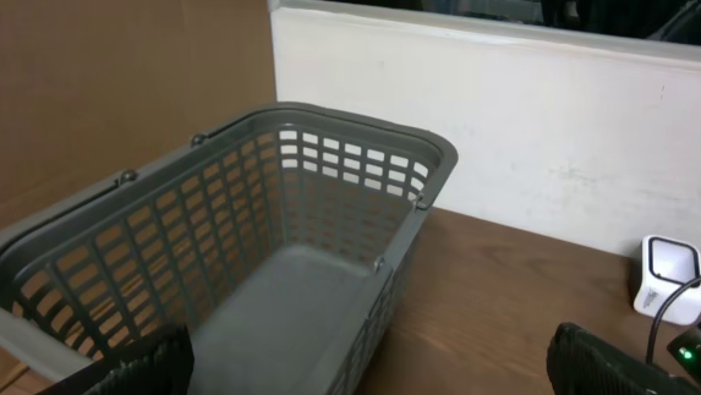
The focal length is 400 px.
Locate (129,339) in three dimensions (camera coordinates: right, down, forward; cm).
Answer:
(-24.3, 15.6, 44.1)

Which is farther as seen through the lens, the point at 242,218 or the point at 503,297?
the point at 503,297

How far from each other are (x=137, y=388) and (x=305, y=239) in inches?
23.84

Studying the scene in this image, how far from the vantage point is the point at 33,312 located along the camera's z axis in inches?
13.20

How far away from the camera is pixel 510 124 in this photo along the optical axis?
716 mm

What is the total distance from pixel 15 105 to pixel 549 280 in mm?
793

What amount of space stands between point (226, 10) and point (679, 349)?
77.9 centimetres

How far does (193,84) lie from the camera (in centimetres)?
66.5

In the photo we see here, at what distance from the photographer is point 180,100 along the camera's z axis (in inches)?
25.56

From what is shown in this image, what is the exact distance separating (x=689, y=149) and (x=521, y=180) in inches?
10.31

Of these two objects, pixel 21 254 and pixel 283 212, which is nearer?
pixel 21 254

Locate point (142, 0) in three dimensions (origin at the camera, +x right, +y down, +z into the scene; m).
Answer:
(-0.281, -0.267, 0.549)

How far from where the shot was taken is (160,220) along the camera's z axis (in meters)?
0.446

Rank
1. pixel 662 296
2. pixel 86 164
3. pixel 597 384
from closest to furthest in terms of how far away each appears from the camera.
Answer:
pixel 597 384 → pixel 86 164 → pixel 662 296

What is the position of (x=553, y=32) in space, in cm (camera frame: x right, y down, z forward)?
(33.6, -27.4, 64.3)

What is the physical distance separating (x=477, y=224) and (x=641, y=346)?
34.5 centimetres

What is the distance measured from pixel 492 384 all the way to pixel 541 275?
9.94 inches

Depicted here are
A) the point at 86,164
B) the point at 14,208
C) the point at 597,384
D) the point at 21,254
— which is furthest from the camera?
the point at 86,164

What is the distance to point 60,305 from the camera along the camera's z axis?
0.359m

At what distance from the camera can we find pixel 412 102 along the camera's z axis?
0.779m

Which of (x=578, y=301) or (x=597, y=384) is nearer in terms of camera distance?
(x=597, y=384)

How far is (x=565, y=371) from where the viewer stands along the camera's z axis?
84 mm

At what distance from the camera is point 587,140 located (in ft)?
2.199
